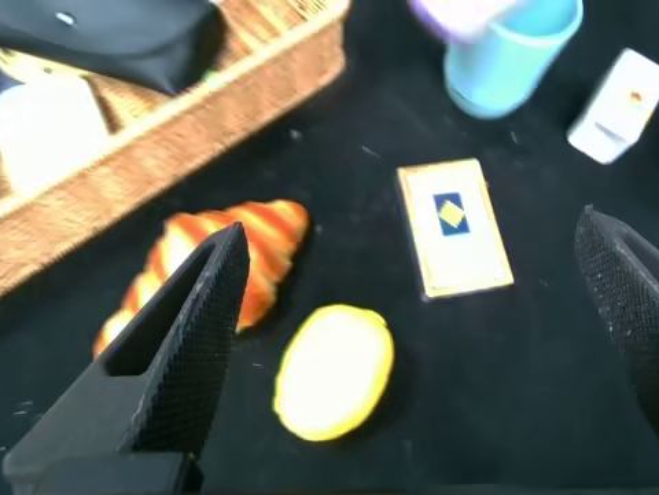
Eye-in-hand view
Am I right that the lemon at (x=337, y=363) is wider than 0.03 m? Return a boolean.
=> True
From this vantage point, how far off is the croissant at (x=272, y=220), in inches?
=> 11.4
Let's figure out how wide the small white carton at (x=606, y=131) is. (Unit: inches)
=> 1.7
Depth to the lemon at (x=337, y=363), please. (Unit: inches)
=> 9.4
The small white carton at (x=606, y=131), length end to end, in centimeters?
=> 8.8
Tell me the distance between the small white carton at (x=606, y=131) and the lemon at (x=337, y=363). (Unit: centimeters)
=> 26.7
